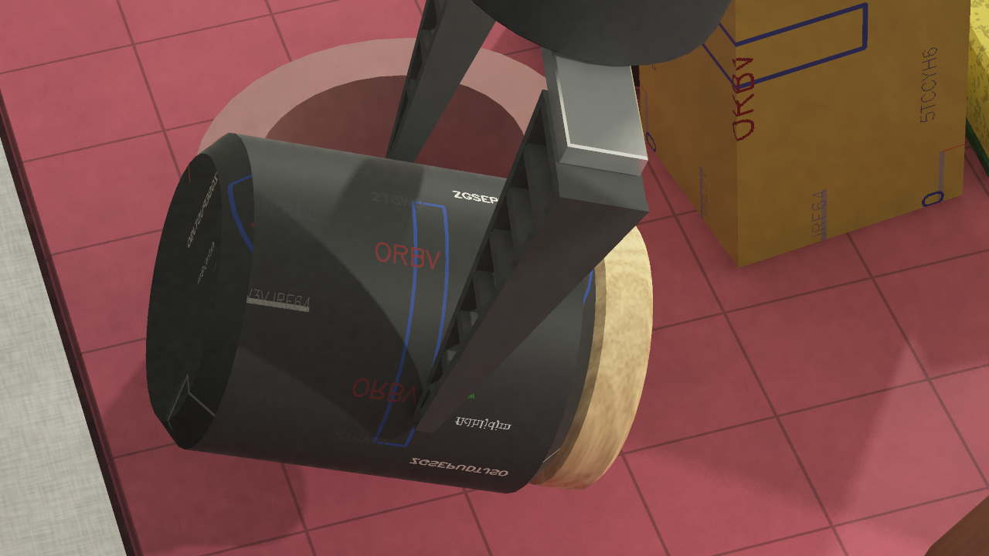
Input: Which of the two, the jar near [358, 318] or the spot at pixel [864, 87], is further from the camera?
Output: Of the jar near [358, 318] and the spot at pixel [864, 87], the one sitting further away is the spot at pixel [864, 87].
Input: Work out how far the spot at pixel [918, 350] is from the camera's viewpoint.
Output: The spot at pixel [918, 350] sits 1037 millimetres from the camera.
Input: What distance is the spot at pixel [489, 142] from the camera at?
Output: The camera is separated from the spot at pixel [489, 142] by 1066 millimetres.
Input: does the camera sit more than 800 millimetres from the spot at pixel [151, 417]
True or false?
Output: True
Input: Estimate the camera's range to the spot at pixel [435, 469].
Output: The spot at pixel [435, 469] sits 902 millimetres from the camera.
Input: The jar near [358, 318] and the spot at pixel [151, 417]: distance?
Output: The 3D distance between the jar near [358, 318] and the spot at pixel [151, 417] comes to 175 millimetres.
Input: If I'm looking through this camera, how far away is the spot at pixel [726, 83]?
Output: Relative to the camera, the spot at pixel [726, 83] sits at a depth of 1027 millimetres.
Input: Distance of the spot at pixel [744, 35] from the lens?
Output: From the viewpoint of this photo, the spot at pixel [744, 35] is 1010 millimetres away.
